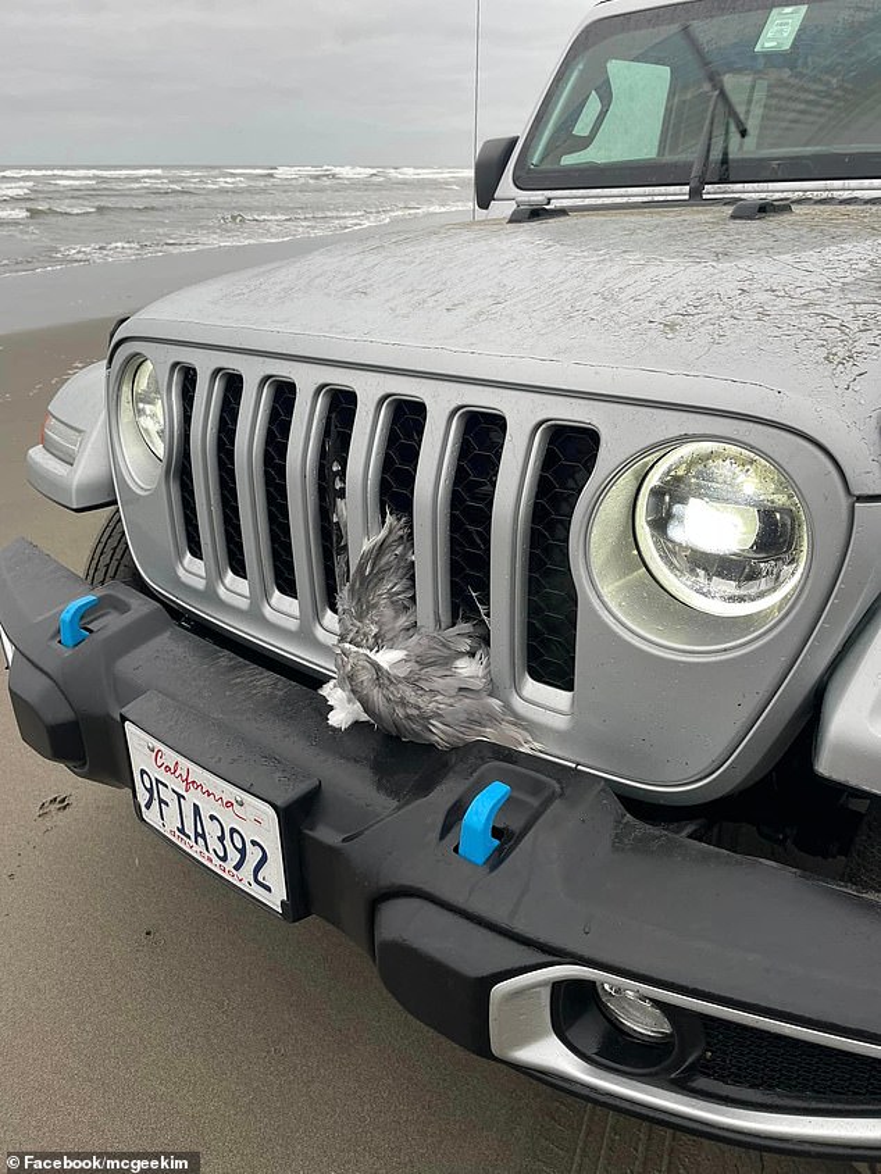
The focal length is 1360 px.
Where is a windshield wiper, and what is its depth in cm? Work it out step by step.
Location: (710, 120)
Opposite edges: (689, 25), (702, 197)
Apparent span = sqrt((702 - 689)^2 + (197 - 25)^2) = 172 px
Physical span ≈ 33.1 cm
Distance from the camera = focal length * physical span / apparent span = 1360 * 33.1 / 172 = 261.7 cm
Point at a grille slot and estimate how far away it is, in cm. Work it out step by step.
Location: (555, 557)
Opposite edges: (546, 682), (566, 427)
Apparent span = sqrt((566 - 546)^2 + (682 - 427)^2) = 256 px
Physical span ≈ 32.4 cm
Distance from the camera = focal length * physical span / apparent span = 1360 * 32.4 / 256 = 172.1 cm
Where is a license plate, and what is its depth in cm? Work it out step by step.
Location: (209, 819)
Opposite edges: (125, 737), (286, 892)
Apparent span = sqrt((286 - 125)^2 + (892 - 737)^2) = 223 px
Physical span ≈ 31.2 cm
Distance from the camera = focal length * physical span / apparent span = 1360 * 31.2 / 223 = 190.3 cm
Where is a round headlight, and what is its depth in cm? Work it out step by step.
Location: (721, 528)
Opposite edges: (655, 464), (788, 595)
Apparent span = sqrt((788 - 655)^2 + (595 - 464)^2) = 187 px
Physical span ≈ 22.0 cm
Distance from the camera = focal length * physical span / apparent span = 1360 * 22.0 / 187 = 160.0 cm
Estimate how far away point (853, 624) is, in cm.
152.1
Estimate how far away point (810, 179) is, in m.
2.453
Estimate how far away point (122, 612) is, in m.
2.136
